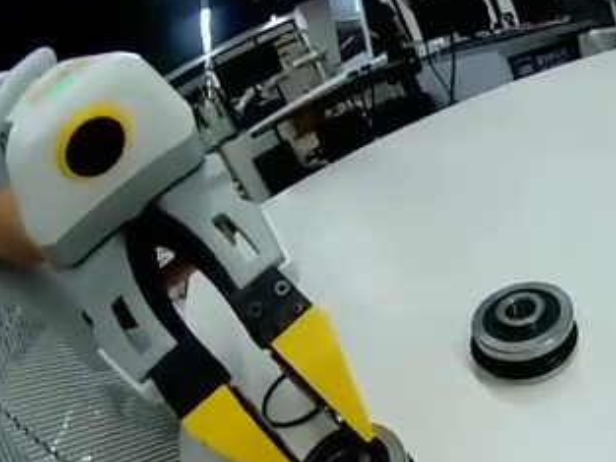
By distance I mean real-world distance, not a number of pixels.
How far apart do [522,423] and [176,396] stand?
4.65 inches

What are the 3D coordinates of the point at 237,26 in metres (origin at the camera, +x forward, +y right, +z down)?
(4.981, -1.024, -2.700)

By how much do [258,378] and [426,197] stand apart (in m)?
0.20

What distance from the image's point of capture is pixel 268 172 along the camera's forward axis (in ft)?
12.81

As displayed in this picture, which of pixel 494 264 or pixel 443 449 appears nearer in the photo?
pixel 443 449

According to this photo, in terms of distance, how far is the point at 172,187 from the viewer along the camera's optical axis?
14.7cm

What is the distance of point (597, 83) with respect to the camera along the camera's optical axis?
1.492 ft

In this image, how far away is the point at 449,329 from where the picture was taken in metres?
0.18

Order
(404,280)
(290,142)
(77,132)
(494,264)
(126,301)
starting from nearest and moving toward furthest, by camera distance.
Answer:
1. (77,132)
2. (126,301)
3. (494,264)
4. (404,280)
5. (290,142)

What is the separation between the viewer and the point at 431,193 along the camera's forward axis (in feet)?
1.10

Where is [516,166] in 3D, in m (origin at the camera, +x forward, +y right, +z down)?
(0.310, 0.166, -0.059)

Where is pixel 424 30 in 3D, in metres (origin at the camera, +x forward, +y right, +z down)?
(2.432, 0.671, -1.341)

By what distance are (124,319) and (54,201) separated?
0.05m

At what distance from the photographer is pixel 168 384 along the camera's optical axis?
0.13 meters

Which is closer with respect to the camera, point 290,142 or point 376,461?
point 376,461

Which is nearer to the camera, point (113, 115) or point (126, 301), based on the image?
point (113, 115)

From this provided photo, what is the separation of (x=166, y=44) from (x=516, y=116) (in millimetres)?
5222

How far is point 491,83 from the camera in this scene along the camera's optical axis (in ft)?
6.47

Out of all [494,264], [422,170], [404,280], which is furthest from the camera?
[422,170]

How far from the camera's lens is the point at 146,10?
3.84 metres

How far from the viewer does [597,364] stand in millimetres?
118

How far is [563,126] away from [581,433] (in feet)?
1.12

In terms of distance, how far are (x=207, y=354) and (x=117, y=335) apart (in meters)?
0.03
